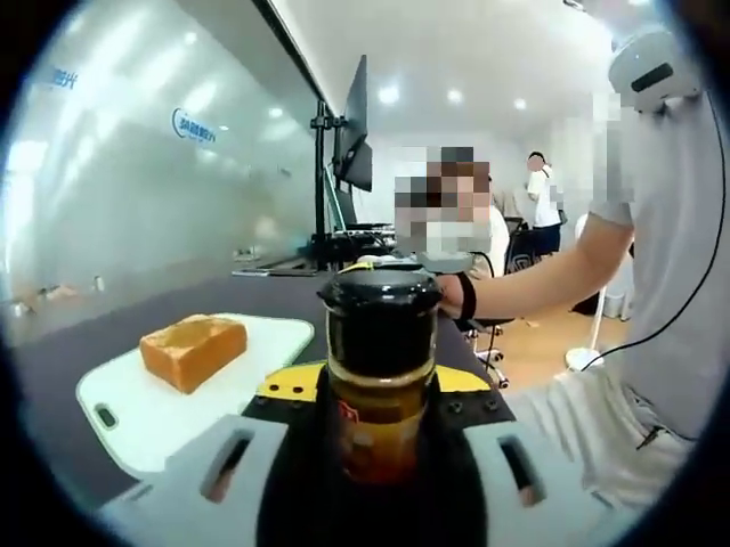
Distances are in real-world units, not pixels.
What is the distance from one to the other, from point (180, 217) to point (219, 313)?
1.621 feet

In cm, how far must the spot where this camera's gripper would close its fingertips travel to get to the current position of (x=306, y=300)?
33.5

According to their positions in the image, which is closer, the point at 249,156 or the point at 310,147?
the point at 249,156

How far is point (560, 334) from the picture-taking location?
1479mm

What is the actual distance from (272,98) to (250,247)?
0.91 meters

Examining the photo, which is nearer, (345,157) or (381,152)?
(345,157)

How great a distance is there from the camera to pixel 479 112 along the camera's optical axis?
2.16 meters

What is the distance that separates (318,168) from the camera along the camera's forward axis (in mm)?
932

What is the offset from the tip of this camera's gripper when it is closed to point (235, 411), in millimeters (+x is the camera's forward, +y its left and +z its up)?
(2, 94, -54)

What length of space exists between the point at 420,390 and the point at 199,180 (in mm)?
925

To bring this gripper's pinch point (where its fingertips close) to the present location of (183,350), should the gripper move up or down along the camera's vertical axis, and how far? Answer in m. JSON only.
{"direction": "down", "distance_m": 0.020}

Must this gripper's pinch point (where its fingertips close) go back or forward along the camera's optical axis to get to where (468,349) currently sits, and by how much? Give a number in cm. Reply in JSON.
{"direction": "forward", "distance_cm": 10.3}

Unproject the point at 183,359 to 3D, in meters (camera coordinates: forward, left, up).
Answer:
(0.135, 0.149, -0.075)

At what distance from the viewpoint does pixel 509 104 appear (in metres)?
1.88

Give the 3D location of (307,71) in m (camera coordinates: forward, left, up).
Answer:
(1.538, 0.564, 1.681)

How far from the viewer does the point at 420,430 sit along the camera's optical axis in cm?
7.7

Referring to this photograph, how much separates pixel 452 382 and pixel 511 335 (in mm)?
1980

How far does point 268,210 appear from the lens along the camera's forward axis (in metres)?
1.22

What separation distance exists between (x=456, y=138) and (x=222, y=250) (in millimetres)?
2881

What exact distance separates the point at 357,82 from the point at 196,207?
0.74 m

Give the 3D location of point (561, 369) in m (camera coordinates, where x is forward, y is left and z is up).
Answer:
(1.048, -1.185, -0.659)

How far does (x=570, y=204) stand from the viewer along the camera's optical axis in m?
2.11

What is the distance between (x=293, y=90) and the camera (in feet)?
4.49

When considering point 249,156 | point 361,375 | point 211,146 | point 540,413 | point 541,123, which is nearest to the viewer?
point 361,375

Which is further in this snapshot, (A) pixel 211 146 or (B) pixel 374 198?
(B) pixel 374 198

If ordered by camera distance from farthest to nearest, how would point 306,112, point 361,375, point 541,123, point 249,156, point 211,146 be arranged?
1. point 541,123
2. point 306,112
3. point 249,156
4. point 211,146
5. point 361,375

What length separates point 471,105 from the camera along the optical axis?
2061 mm
